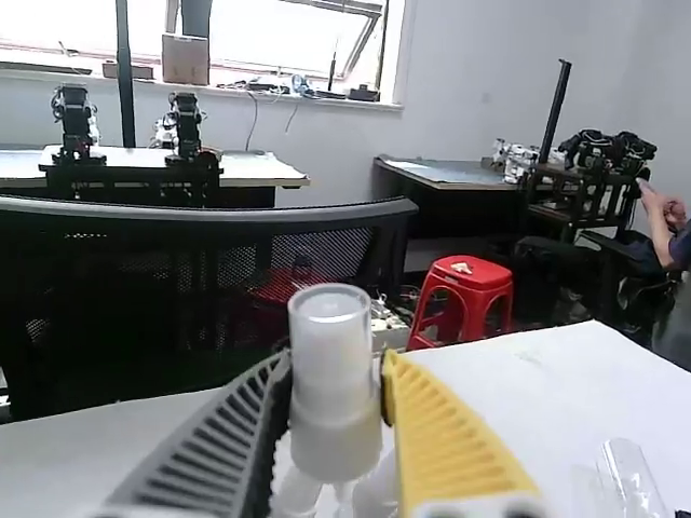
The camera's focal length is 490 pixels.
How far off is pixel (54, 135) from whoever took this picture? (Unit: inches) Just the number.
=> 63.8
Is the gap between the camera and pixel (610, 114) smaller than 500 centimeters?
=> Yes.
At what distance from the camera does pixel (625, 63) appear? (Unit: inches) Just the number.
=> 84.7
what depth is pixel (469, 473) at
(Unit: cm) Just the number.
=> 8.4
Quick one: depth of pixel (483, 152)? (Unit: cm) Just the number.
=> 225.4
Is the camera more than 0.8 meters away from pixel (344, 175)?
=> Yes.
